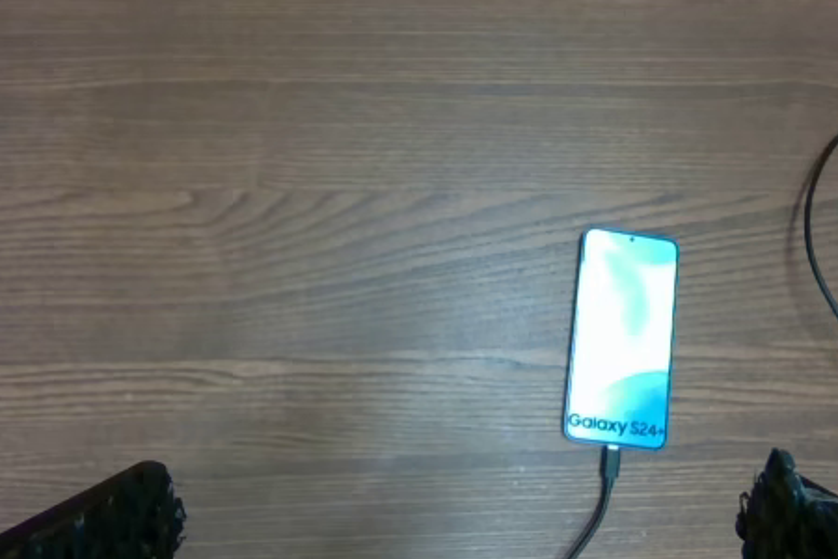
Measure the width of the phone from the image.
Best guess: 2.9 in.
What is the real-world size of the phone at its longest?
Looks like 6.2 in.
